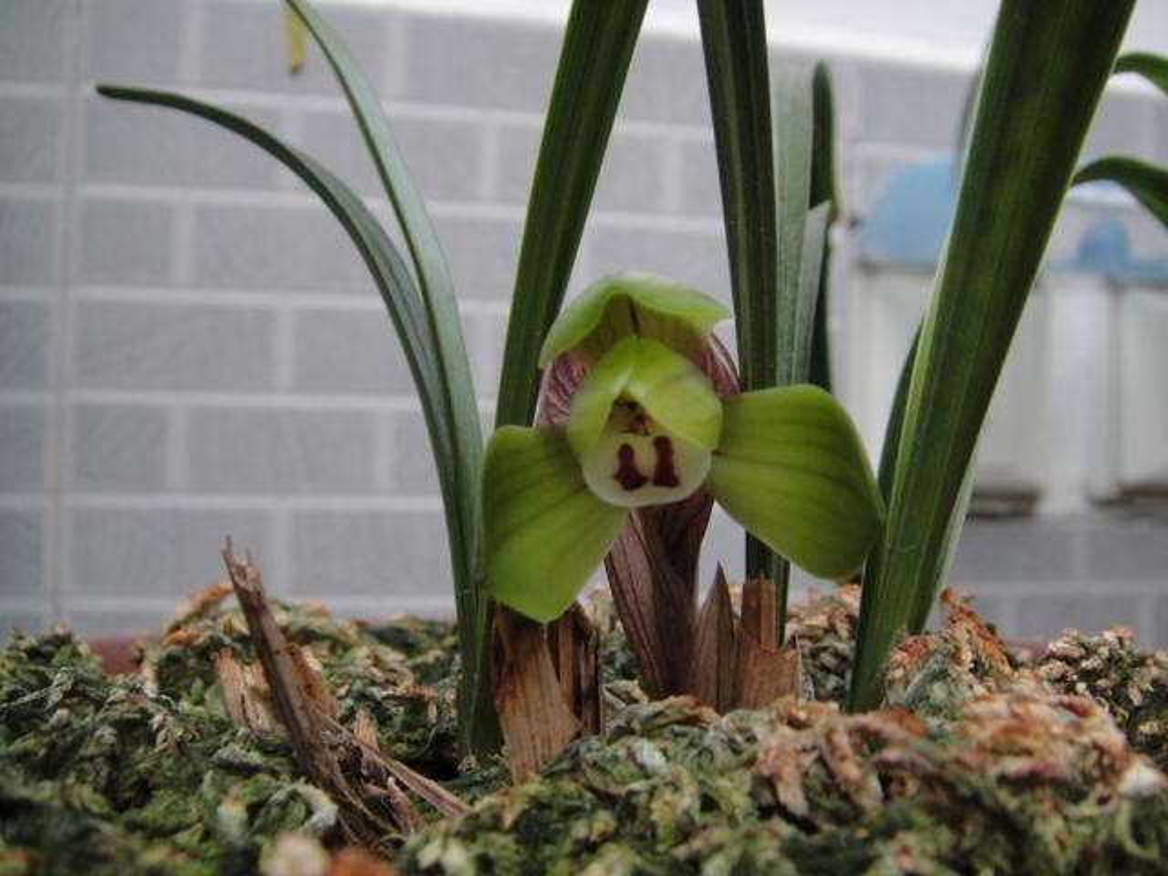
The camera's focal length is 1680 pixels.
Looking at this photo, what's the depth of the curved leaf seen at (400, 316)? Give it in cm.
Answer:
The camera is separated from the curved leaf seen at (400, 316) by 22.8 centimeters.
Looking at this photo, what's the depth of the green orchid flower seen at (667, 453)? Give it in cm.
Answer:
The camera is separated from the green orchid flower seen at (667, 453) by 19.6 centimeters.
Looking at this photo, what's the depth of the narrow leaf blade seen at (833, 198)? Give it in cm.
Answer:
The camera is separated from the narrow leaf blade seen at (833, 198) by 26.2 centimeters.
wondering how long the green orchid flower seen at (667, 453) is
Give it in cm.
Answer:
The longest measurement of the green orchid flower seen at (667, 453) is around 4.4 centimeters.
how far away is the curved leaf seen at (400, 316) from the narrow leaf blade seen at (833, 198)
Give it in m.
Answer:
The direct distance between the narrow leaf blade seen at (833, 198) and the curved leaf seen at (400, 316) works out to 0.076 meters.
